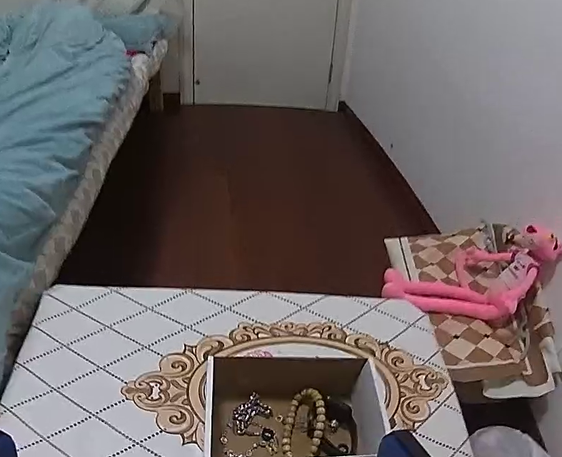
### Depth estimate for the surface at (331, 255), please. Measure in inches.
57.4 in

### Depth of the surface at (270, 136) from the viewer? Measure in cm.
219.8 cm

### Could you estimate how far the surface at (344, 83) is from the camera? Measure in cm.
252.6 cm

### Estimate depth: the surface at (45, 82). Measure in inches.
38.9 in

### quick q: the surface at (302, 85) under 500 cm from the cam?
Yes

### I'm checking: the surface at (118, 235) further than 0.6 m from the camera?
Yes

